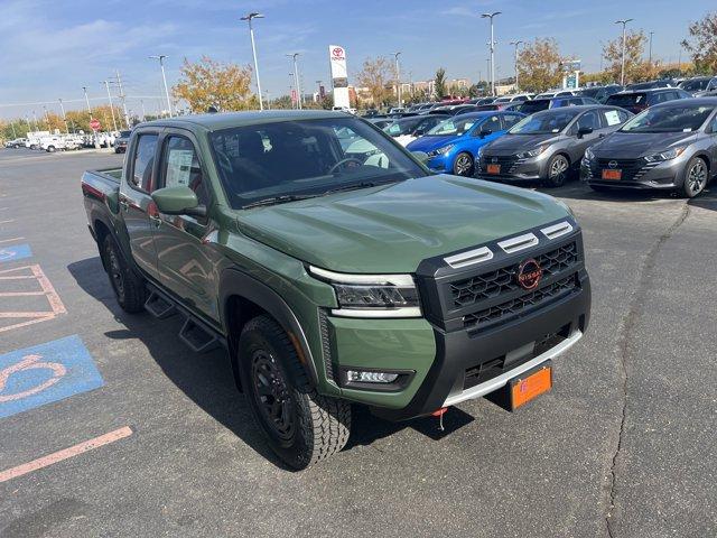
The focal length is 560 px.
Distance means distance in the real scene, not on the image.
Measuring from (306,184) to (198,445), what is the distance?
1736 millimetres

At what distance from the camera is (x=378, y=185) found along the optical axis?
3697mm

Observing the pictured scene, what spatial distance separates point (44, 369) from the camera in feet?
15.5

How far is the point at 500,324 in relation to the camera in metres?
2.63

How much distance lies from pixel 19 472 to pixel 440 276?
2724 millimetres

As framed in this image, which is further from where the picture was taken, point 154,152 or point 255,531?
point 154,152

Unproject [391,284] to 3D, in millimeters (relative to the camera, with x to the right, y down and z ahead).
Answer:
(146, 67, 2484)

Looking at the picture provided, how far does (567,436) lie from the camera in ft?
10.5

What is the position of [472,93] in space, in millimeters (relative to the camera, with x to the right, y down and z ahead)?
(14324, -22086, 70625)

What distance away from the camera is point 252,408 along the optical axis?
3322 mm

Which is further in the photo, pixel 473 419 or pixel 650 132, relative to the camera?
pixel 650 132

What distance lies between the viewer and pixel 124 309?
19.2ft

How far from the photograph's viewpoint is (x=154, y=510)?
2844mm

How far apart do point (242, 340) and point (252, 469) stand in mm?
720

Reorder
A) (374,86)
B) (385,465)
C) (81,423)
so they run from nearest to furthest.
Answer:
(385,465)
(81,423)
(374,86)

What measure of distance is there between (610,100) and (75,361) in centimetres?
1802

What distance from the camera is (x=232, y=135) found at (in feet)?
12.1

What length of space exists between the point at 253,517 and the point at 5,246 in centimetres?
973

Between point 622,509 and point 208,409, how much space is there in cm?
254

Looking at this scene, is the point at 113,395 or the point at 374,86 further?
the point at 374,86

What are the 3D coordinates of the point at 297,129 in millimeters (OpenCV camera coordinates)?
(-428, -978, 3932)

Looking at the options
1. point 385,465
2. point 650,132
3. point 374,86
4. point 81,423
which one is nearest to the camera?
point 385,465

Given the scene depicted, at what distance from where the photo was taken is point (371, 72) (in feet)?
213
